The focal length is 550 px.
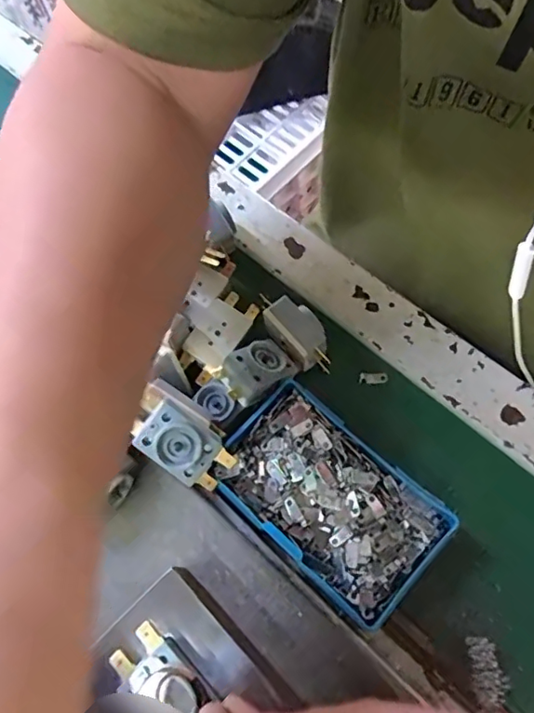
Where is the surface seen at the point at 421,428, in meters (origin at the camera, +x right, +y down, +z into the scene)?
(0.091, 0.043, 0.329)

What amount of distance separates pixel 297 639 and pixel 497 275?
0.214m

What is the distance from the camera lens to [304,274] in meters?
0.358

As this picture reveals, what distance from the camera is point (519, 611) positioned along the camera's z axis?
27.5 cm

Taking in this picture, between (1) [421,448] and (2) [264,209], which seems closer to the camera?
(1) [421,448]

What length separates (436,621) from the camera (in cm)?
27.8

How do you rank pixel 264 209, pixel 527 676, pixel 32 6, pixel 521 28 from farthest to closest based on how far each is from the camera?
pixel 32 6 → pixel 264 209 → pixel 527 676 → pixel 521 28

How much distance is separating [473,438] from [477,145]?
158mm

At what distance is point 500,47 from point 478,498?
0.713 feet

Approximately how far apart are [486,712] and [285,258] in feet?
0.878

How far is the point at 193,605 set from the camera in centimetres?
23.3

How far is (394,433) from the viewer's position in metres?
0.329

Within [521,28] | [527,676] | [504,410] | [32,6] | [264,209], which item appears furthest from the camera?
[32,6]

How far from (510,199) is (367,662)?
232 millimetres

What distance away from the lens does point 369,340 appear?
1.106ft

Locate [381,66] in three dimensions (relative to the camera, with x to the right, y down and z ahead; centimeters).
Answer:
(5.4, -13.7, 26.9)

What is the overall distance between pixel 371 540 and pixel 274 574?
5.4cm

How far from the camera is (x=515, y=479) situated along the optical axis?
0.305m

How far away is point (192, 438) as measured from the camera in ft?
0.890

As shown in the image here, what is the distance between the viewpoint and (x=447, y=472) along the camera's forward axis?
31.6 centimetres

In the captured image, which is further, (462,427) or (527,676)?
(462,427)

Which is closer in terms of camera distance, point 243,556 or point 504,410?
point 243,556

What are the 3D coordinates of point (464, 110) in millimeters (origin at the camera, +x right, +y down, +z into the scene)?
(92, -115, 264)
